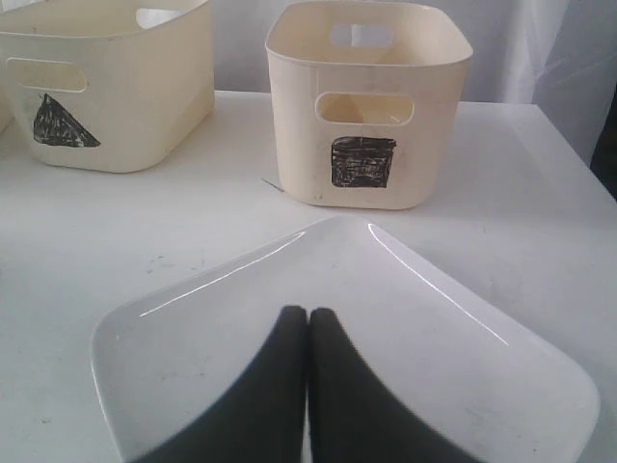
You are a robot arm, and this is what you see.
Input: How close are the fingertips to the white plate at column 386, row 319, distance-wise? Round it. Spell it out.
Output: twenty-four centimetres
